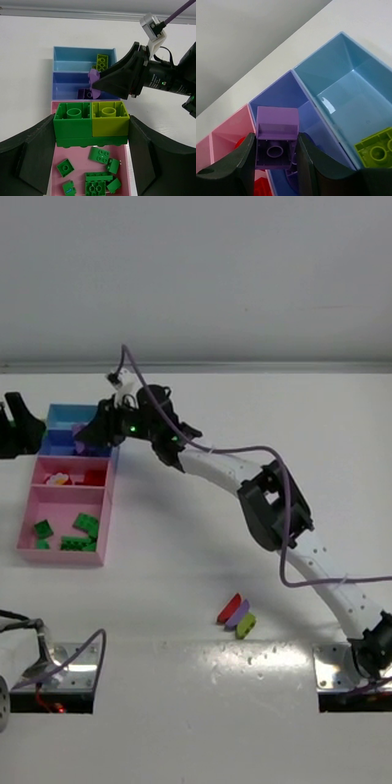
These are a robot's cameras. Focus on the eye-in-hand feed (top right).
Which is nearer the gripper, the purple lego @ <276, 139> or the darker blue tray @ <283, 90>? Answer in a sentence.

Considering the darker blue tray @ <283, 90> and the purple lego @ <276, 139>, the one nearest the gripper tips turns out to be the purple lego.

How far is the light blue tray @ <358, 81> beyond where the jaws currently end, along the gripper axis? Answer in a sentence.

The fingertips would draw even with the light blue tray @ <358, 81> after a forward move of 10.9 cm.

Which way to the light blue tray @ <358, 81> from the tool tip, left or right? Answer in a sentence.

Aligning the TCP with the light blue tray @ <358, 81> requires a shift to the right.

